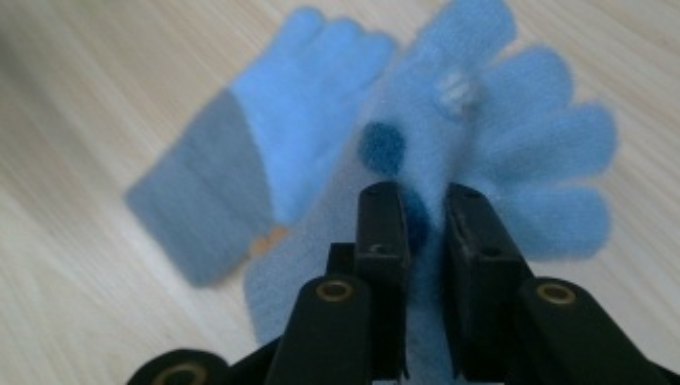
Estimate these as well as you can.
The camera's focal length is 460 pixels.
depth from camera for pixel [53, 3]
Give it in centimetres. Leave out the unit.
23.9
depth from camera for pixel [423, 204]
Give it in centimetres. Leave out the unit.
8.6
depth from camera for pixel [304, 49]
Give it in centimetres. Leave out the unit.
21.2
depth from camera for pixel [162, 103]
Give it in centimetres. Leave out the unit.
22.2
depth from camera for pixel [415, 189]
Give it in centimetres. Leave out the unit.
8.8
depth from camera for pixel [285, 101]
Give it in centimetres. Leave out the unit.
20.4
